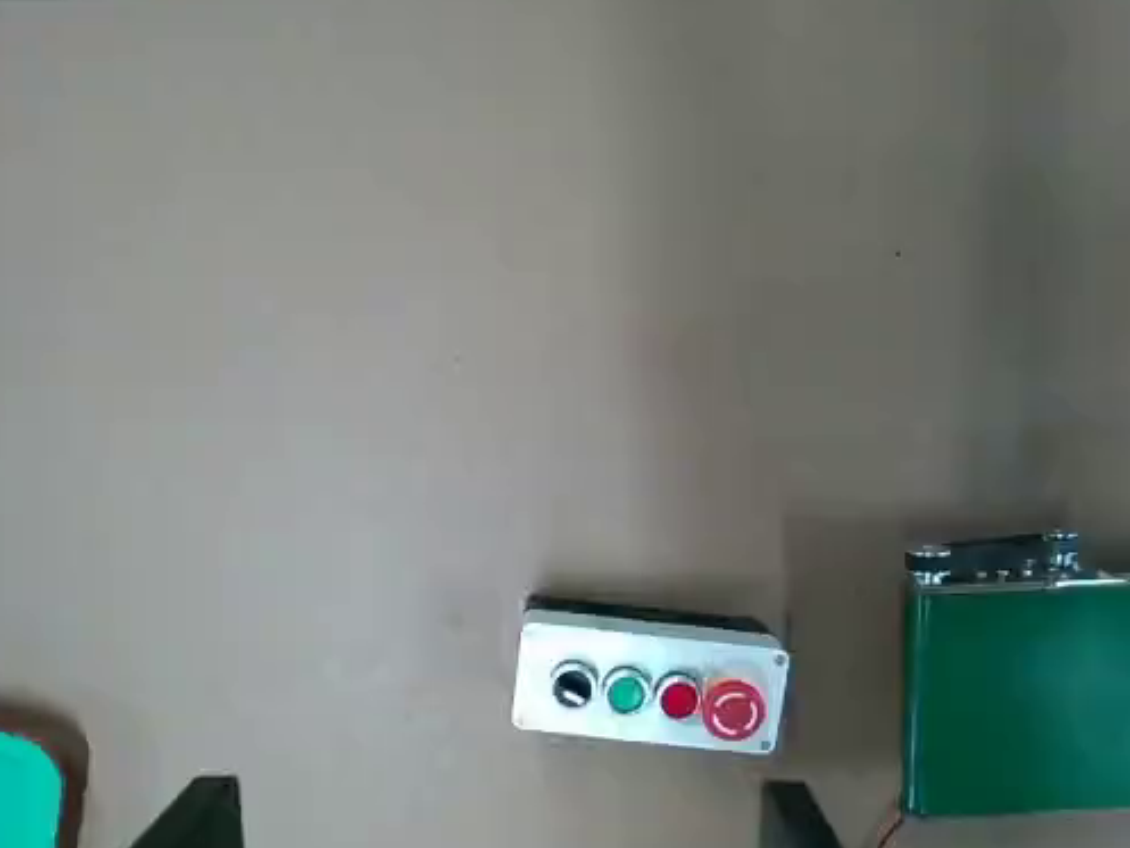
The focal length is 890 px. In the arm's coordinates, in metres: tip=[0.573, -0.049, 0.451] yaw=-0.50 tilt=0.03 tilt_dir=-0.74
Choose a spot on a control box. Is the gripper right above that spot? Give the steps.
Control box: at (608, 671)
Spot straight below the gripper: (534, 494)
Offset right in the picture: about 0.045 m
Offset up in the picture: about -0.105 m
Picture right, in the arm's axes = (cos(yaw), sin(yaw)) = (cos(-0.50), sin(-0.50)) = (0.878, -0.479)
Picture up, in the arm's axes = (-sin(yaw), cos(yaw)) = (0.479, 0.878)
Move = offset right * picture right + offset up * picture up = 0.045 * (0.878, -0.479) + (-0.105) * (0.479, 0.878) = (-0.011, -0.114) m
New position = tip + move = (0.573, -0.049) + (-0.011, -0.114) = (0.562, -0.163) m
Length of the move = sqrt((-0.011)^2 + (-0.114)^2) = 0.115 m
Lined up (within 0.02 m)? 0.115 >= 0.02, so no
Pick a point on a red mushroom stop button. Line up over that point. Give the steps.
Red mushroom stop button: at (735, 710)
Spot straight below the gripper: (534, 494)
Offset right in the picture: about 0.122 m
Offset up in the picture: about -0.126 m
Picture right, in the arm's axes = (cos(yaw), sin(yaw)) = (cos(-0.50), sin(-0.50)) = (0.878, -0.479)
Picture up, in the arm's axes = (-sin(yaw), cos(yaw)) = (0.479, 0.878)
Move = offset right * picture right + offset up * picture up = 0.122 * (0.878, -0.479) + (-0.126) * (0.479, 0.878) = (0.047, -0.169) m
New position = tip + move = (0.573, -0.049) + (0.047, -0.169) = (0.620, -0.218) m
Length of the move = sqrt(0.047^2 + (-0.169)^2) = 0.175 m
Lined up before the move (within 0.02 m)? 0.175 >= 0.02, so no
